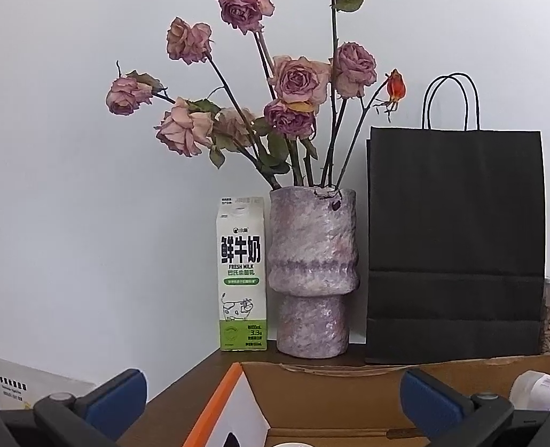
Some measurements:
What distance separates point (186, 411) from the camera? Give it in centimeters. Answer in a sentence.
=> Seen from the camera, point (186, 411) lies at a depth of 37.6 centimeters.
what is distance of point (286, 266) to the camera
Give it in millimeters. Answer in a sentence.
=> Looking through the camera, point (286, 266) is about 548 millimeters away.
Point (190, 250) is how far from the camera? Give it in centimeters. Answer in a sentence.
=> Measured from the camera, point (190, 250) is 71.6 centimeters away.
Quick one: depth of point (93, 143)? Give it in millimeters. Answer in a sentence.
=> The camera is separated from point (93, 143) by 776 millimeters.
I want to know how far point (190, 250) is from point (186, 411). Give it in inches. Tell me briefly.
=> Straight-line distance, point (190, 250) to point (186, 411): 14.7 inches.
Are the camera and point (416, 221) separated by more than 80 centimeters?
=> no
